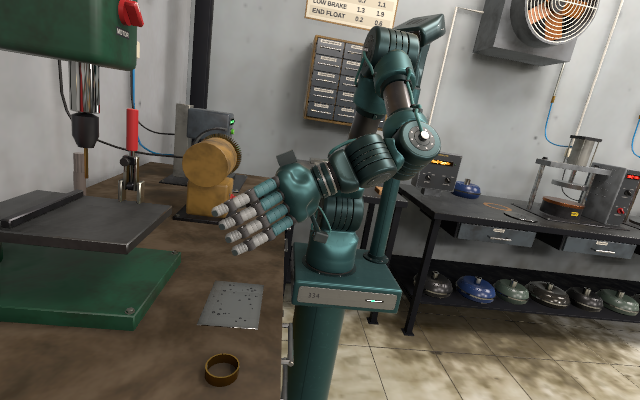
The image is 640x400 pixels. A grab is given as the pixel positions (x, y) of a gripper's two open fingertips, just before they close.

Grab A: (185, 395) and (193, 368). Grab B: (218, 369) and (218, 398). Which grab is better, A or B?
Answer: B

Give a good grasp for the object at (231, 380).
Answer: [[217, 397], [224, 370]]

